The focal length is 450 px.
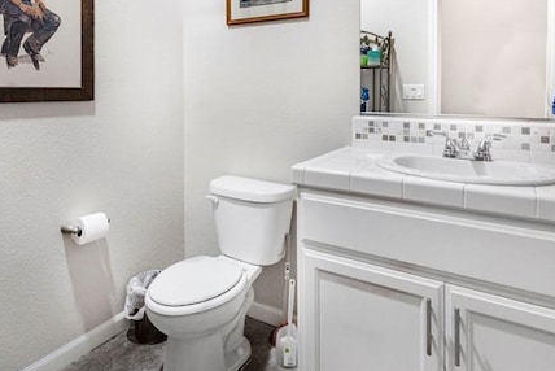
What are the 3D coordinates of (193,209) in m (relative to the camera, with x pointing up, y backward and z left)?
(-0.13, -2.42, 0.45)

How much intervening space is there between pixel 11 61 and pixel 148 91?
2.30 feet

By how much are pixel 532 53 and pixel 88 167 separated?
172 cm

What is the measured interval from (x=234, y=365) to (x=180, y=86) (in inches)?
54.2

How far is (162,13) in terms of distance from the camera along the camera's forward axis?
85.2 inches

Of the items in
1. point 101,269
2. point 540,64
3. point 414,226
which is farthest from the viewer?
point 101,269

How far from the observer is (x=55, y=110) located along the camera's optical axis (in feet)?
5.52

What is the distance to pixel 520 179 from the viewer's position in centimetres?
130

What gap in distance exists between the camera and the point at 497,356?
1250mm

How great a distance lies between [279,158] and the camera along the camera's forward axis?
2.14 metres

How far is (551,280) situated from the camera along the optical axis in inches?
45.5

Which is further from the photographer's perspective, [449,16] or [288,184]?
[288,184]

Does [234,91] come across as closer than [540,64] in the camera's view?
No

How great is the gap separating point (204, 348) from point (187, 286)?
0.80 ft

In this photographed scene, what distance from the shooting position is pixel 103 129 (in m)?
1.90

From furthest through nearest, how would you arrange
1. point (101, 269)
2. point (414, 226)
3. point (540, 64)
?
point (101, 269)
point (540, 64)
point (414, 226)

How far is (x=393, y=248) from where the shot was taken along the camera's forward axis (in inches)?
52.7

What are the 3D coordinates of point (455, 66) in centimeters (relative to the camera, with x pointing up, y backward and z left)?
(45, -179, -66)

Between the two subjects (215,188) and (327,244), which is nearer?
(327,244)

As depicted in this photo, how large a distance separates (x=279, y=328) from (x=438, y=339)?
0.92m

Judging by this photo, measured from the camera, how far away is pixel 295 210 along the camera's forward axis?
2.10 metres

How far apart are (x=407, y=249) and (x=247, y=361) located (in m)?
0.99

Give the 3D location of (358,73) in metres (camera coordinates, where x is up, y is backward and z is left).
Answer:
(0.47, -1.93, -0.33)
